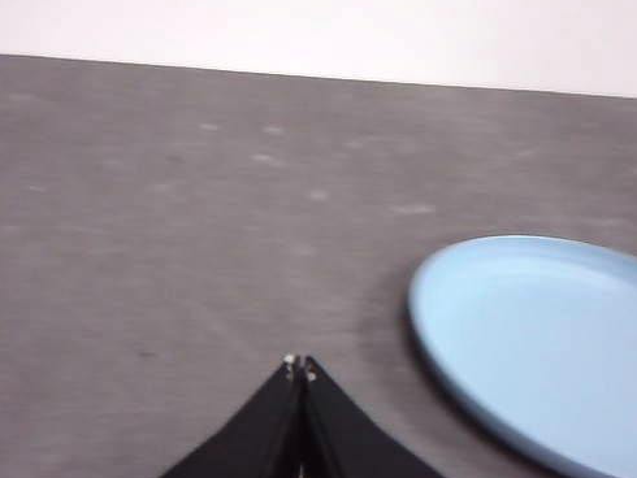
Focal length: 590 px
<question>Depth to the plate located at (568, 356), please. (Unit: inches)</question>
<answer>13.4</answer>
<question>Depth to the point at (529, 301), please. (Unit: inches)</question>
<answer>15.0</answer>
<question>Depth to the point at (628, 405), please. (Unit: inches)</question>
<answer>12.2</answer>
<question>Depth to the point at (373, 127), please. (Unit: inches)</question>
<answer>25.4</answer>
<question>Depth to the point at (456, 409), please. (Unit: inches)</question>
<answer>11.7</answer>
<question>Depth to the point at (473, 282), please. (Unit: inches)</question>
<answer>15.2</answer>
